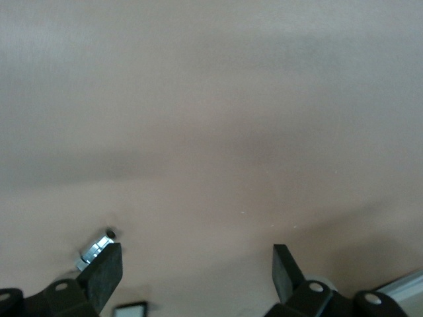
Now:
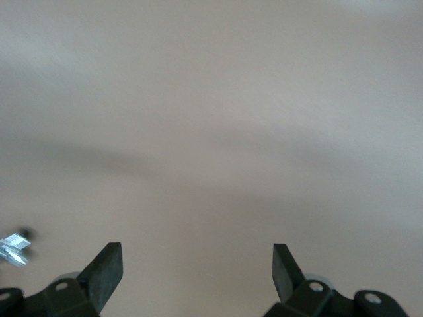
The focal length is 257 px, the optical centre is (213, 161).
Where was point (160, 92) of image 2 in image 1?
[206, 45]
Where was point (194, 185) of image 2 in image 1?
[267, 142]
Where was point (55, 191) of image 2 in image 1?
[126, 188]
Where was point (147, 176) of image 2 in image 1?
[214, 147]
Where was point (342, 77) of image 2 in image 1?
out of view
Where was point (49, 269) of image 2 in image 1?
[144, 259]
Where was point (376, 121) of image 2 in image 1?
out of view
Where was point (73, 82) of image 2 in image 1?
[106, 64]
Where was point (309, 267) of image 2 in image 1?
[400, 194]
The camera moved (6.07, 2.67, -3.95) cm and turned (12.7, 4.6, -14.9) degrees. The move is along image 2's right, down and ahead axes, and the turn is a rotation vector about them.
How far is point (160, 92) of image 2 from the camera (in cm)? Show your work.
Same point in image 1: (206, 45)
Lens distortion: small
Without the rotation = (206, 45) rotated by (-12.7, -4.6, 14.9) degrees = (208, 107)
Shift in x = 208 − 160 = 48 px
Pixels from centre = 208 − 213 = -5 px
Depth = (focal length × move right − pixels from centre × move ahead) ÷ shift = (257 × 6.07 − (-5) × (-3.95)) ÷ 48 = (1559.99 − 19.75) ÷ 48 = 1540.24 ÷ 48 = 32.1 cm
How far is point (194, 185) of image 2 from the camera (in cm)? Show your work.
Same point in image 1: (267, 142)
Lens distortion: small
Without the rotation = (267, 142) rotated by (-12.7, -4.6, 14.9) degrees = (242, 210)
Shift in x = 242 − 194 = 48 px
Pixels from centre = 242 − 213 = 29 px
Depth = (focal length × move right − pixels from centre × move ahead) ÷ shift = (257 × 6.07 − 29 × (-3.95)) ÷ 48 = (1559.99 − (-114.55)) ÷ 48 = 1674.54 ÷ 48 = 34.9 cm
